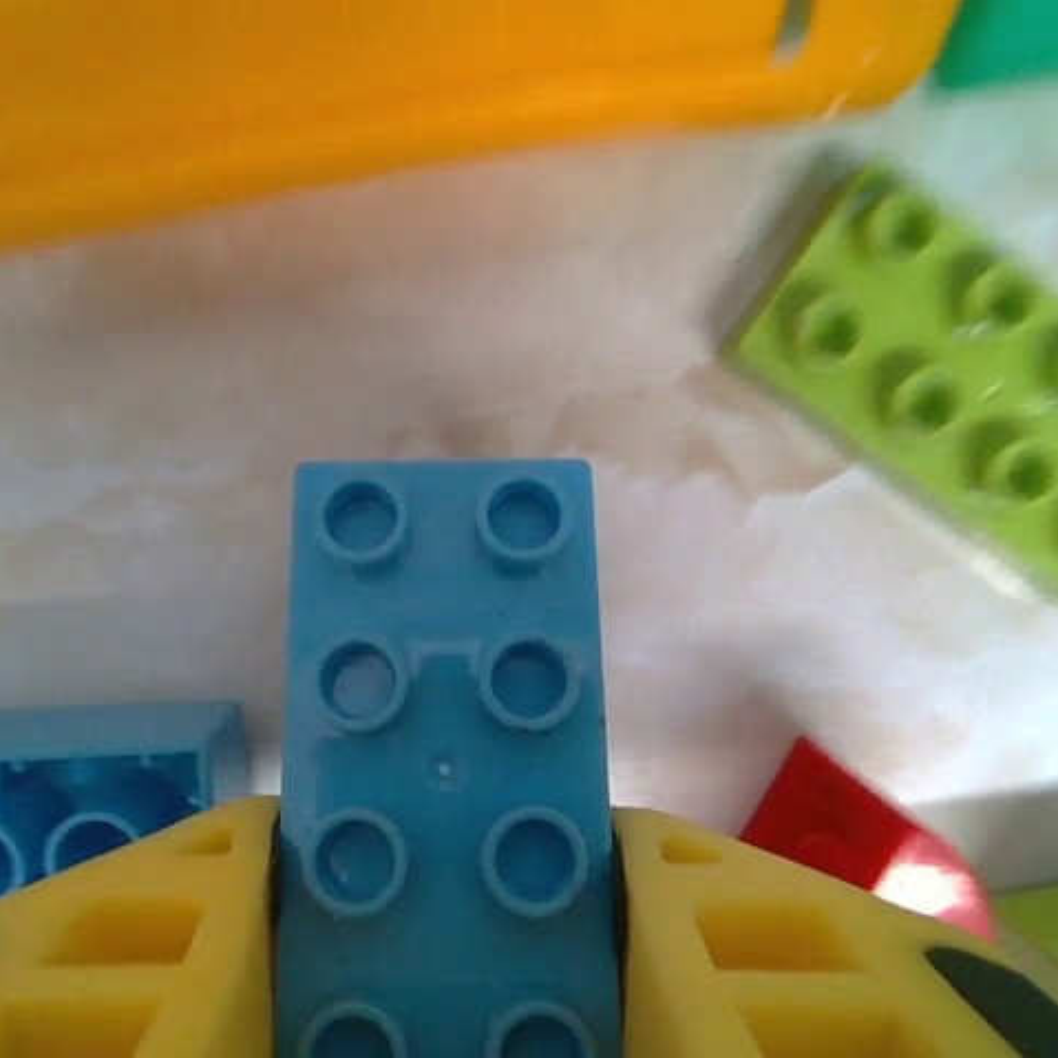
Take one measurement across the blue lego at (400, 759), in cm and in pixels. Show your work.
Real size ~ 3.0 cm
Opposite edges: (283, 759), (606, 759)
Size in the image = 606 - 283 = 323 px
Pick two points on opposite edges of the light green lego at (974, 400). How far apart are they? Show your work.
Real size ~ 3.1 cm
Opposite edges: (911, 489), (1052, 292)
Size in the image = sqrt((1052 - 911)**2 + (489 - 292)**2) = 242 px
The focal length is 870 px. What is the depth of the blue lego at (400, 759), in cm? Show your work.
Depth = focal length * real size / size in the image = 870 * 3.0 / 323 = 8.1 cm
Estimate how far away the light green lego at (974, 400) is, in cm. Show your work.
Depth = focal length * real size / size in the image = 870 * 3.1 / 242 = 11.1 cm
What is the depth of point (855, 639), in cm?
12.9
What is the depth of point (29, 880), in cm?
10.9
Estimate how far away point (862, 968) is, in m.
0.07
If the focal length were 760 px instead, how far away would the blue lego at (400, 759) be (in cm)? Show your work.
Depth = focal length * real size / size in the image = 760 * 3.0 / 323 = 7.1 cm
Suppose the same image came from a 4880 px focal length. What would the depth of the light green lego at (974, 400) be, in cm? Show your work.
Depth = focal length * real size / size in the image = 4880 * 3.1 / 242 = 62.5 cm
